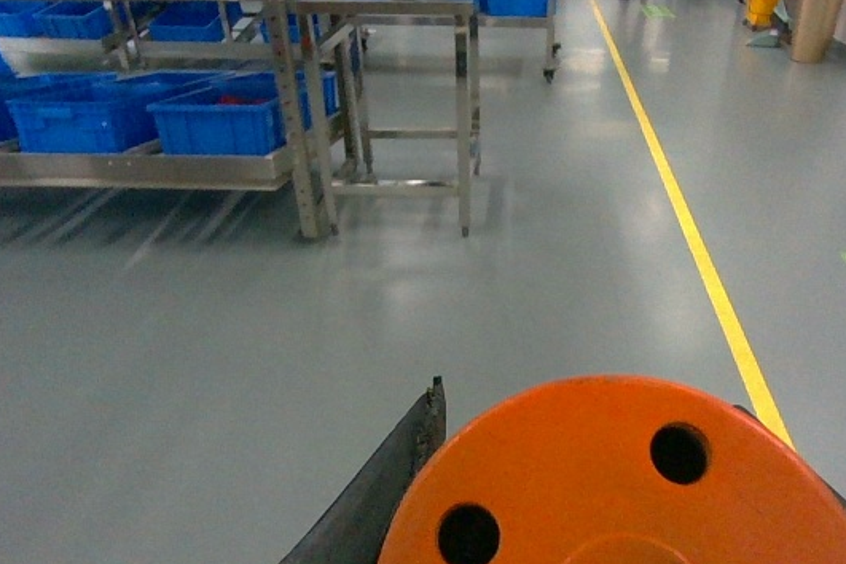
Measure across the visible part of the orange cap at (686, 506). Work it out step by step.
Real size ≈ 4.9 cm
Endpoints: (399, 506), (842, 506)
Size in pixels = 842 − 399 = 443 px
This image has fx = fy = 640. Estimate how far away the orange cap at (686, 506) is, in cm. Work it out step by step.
Depth = focal length × real size / size in pixels = 640 × 4.9 / 443 = 7.1 cm
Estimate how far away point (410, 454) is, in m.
0.072
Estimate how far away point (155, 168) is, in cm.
196.1
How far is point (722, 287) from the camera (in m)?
2.022
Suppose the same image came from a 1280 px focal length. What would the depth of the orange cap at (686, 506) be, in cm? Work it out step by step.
Depth = focal length × real size / size in pixels = 1280 × 4.9 / 443 = 14.2 cm
